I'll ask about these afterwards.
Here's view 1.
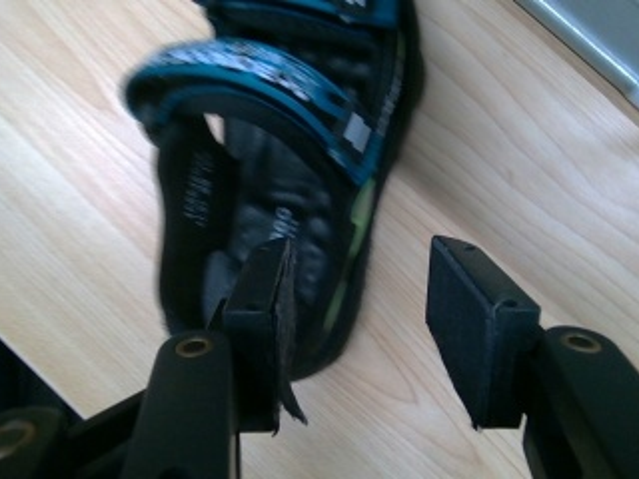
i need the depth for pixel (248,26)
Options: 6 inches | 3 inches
6 inches

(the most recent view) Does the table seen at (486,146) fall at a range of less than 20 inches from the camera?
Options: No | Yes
Yes

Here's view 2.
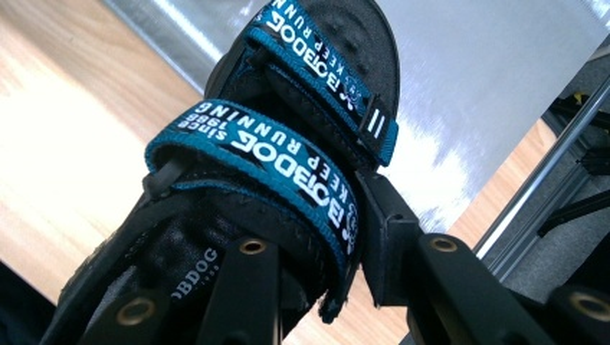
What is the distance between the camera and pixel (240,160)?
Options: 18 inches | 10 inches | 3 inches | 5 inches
3 inches

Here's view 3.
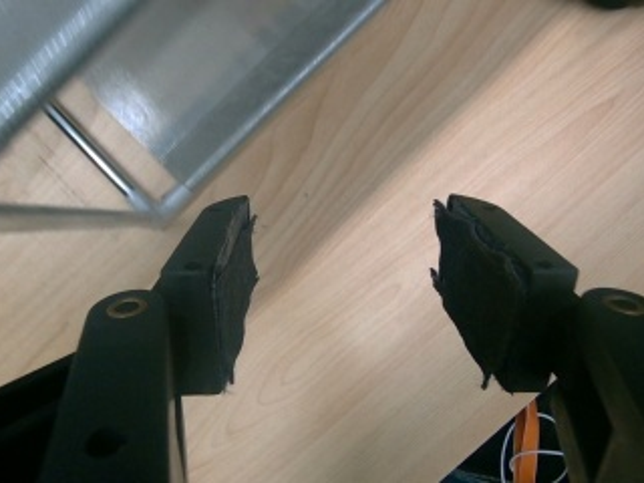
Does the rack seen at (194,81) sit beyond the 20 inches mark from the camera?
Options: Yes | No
No

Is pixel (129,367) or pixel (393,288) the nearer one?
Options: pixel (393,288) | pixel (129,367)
pixel (129,367)

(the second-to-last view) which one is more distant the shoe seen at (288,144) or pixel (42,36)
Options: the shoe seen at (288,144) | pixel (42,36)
pixel (42,36)

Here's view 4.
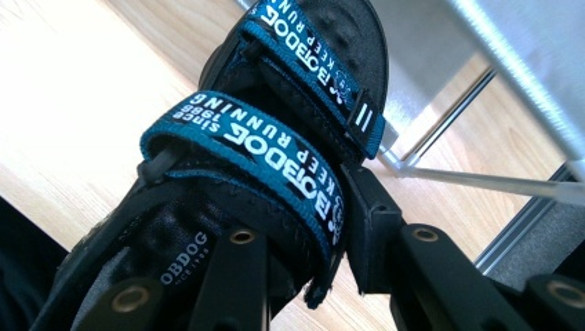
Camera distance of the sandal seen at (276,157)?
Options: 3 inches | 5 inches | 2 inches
3 inches

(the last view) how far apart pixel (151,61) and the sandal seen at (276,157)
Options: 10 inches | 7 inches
10 inches

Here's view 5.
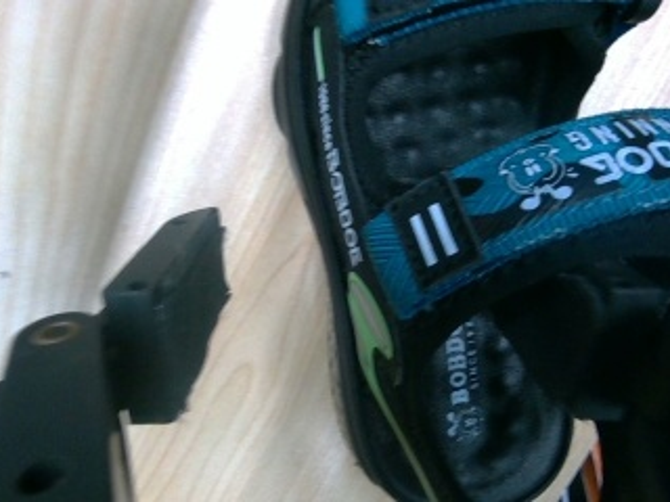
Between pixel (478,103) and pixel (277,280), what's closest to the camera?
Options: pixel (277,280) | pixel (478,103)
pixel (478,103)

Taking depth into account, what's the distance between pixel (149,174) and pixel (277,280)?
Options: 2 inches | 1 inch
2 inches

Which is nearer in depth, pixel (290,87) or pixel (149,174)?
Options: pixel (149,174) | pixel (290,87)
pixel (290,87)

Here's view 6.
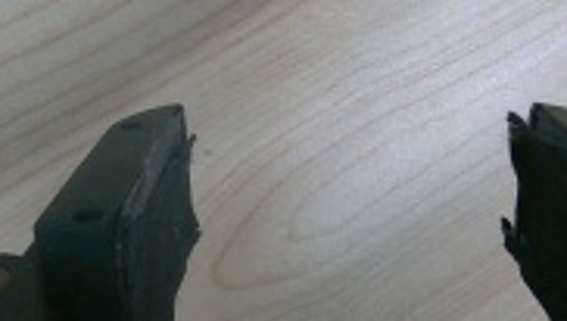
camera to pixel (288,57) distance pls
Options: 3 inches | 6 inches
6 inches

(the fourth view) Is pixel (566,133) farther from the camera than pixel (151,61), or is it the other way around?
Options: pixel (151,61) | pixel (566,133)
pixel (151,61)

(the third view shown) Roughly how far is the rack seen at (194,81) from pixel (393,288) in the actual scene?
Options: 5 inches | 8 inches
8 inches

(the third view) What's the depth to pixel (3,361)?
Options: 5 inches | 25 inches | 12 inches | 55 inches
12 inches

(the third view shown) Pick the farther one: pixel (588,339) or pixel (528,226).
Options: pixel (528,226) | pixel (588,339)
pixel (528,226)

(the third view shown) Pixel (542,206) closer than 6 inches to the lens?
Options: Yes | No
No

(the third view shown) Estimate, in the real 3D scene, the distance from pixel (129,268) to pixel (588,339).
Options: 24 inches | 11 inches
11 inches

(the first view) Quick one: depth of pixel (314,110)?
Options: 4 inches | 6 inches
4 inches

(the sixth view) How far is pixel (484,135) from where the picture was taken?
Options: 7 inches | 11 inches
7 inches

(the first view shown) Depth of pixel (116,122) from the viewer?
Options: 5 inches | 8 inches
8 inches

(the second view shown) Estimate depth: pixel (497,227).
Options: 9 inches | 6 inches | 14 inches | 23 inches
9 inches

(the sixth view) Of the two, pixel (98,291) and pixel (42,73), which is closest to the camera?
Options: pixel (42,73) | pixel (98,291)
pixel (98,291)

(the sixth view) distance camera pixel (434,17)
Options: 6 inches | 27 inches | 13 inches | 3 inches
6 inches

